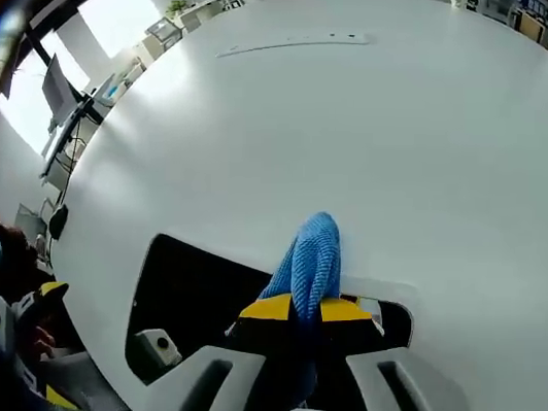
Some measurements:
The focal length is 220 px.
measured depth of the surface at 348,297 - 0.120 m.
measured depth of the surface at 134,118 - 0.366 m.
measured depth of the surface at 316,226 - 0.108 m.
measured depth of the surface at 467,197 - 0.117 m.
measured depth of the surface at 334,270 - 0.096 m.
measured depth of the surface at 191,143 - 0.242 m.
